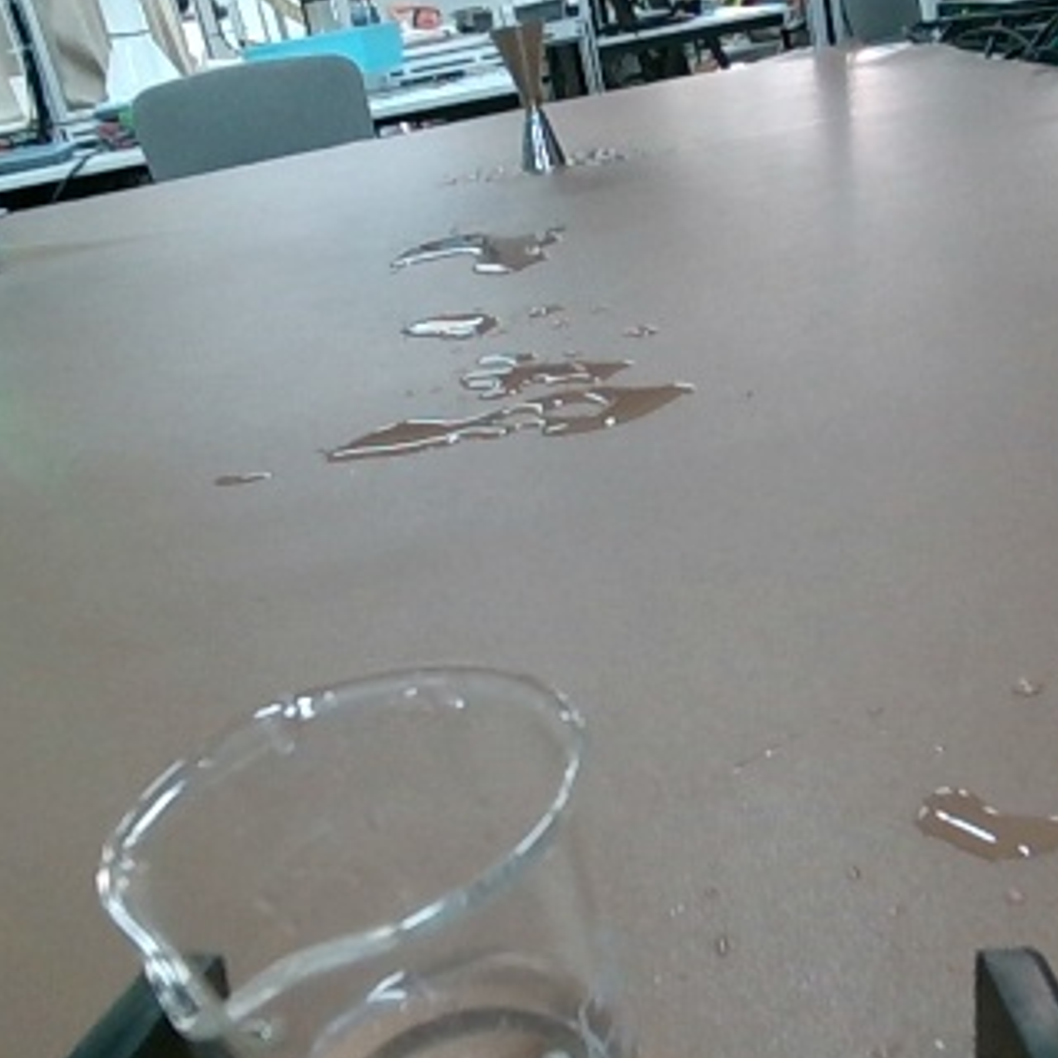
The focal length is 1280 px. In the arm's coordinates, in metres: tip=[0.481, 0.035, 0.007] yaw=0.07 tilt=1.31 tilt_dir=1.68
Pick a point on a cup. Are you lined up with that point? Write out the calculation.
Cup: pixel (345, 891)
Spot straight below the gripper: (604, 967)
Gap right in the picture ~ -0.028 m
Gap up in the picture ~ -0.007 m, after correcting for the viewing angle (in raw pixels, the point is above the landing spot)
Picture right, in the arm's axes = (cos(yaw), sin(yaw)) = (cos(0.07), sin(0.07)) = (0.998, 0.070)
Picture up, in the arm's axes = (-sin(yaw), cos(yaw)) = (-0.070, 0.998)
Move = gap right * picture right + gap up * picture up = -0.028 * (0.998, 0.070) + (-0.007) * (-0.070, 0.998) = (-0.027, -0.009) m
Target = tip + move = (0.481, 0.035) + (-0.027, -0.009) = (0.454, 0.026) m
Distance to move = sqrt((-0.027)**2 + (-0.009)**2) = 0.028 m
Lined up (within 0.02 m)? 0.028 >= 0.02, so no
